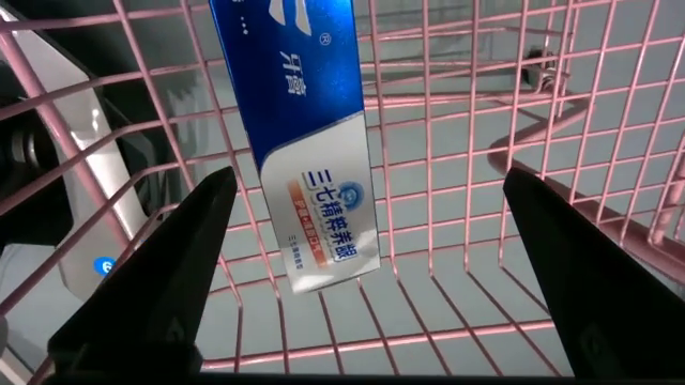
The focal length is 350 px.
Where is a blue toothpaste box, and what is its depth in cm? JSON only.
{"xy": [289, 37], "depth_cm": 9.8}
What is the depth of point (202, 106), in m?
0.775
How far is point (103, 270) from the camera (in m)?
0.688
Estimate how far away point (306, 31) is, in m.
0.098
